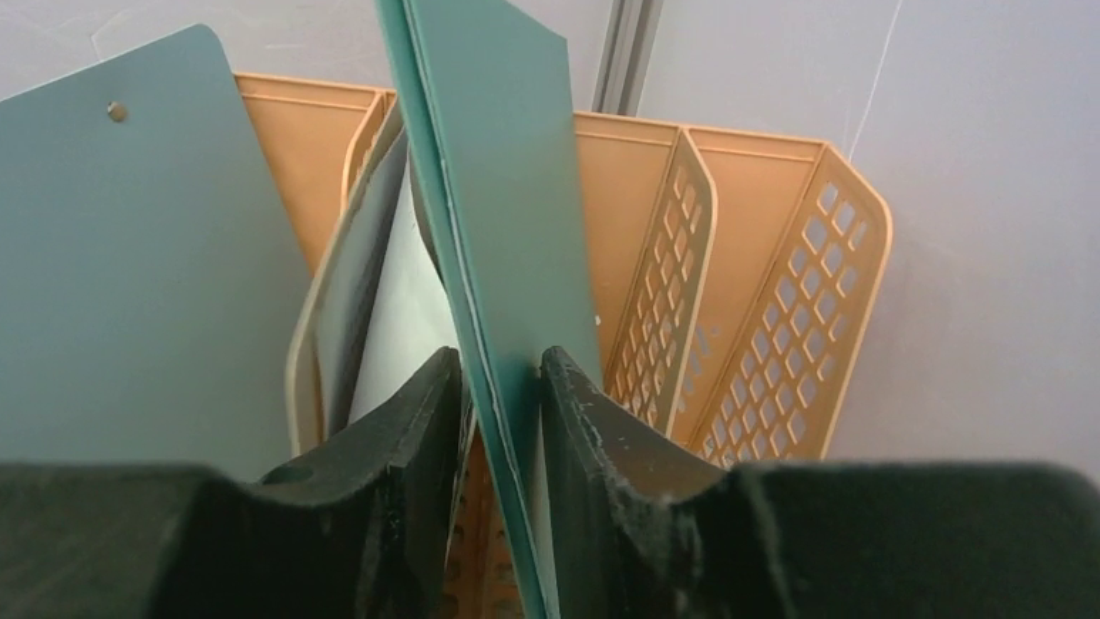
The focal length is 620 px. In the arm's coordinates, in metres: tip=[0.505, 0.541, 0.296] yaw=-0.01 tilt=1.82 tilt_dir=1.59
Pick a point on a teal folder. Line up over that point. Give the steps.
Teal folder: pixel (100, 288)
Going straight down, the gripper lands at: (499, 360)
Gap right in the picture ≈ -0.146 m
Gap up in the picture ≈ 0.074 m
Picture right, in the arm's axes = (cos(yaw), sin(yaw)) = (cos(-0.01), sin(-0.01)) = (1.000, -0.010)
Picture up, in the arm's axes = (-sin(yaw), cos(yaw)) = (0.010, 1.000)
Move = gap right × picture right + gap up × picture up = -0.146 × (1.000, -0.010) + 0.074 × (0.010, 1.000) = (-0.145, 0.075) m
New position = tip + move = (0.505, 0.541) + (-0.145, 0.075) = (0.360, 0.616) m
Distance to move = √((-0.145)² + 0.075²) = 0.163 m
Already lined up (within 0.02 m)? 0.163 ≥ 0.02, so no
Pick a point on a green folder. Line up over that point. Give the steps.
Green folder: pixel (460, 93)
Going straight down, the gripper lands at: (499, 360)
Gap right in the picture ≈ -0.014 m
Gap up in the picture ≈ -0.001 m
Picture right, in the arm's axes = (cos(yaw), sin(yaw)) = (cos(-0.01), sin(-0.01)) = (1.000, -0.010)
Picture up, in the arm's axes = (-sin(yaw), cos(yaw)) = (0.010, 1.000)
Move = gap right × picture right + gap up × picture up = -0.014 × (1.000, -0.010) + (-0.001) × (0.010, 1.000) = (-0.014, -0.001) m
New position = tip + move = (0.505, 0.541) + (-0.014, -0.001) = (0.491, 0.540) m
Distance to move = √((-0.014)² + (-0.001)²) = 0.014 m
Already lined up (within 0.02 m)? 0.014 < 0.02, so yes
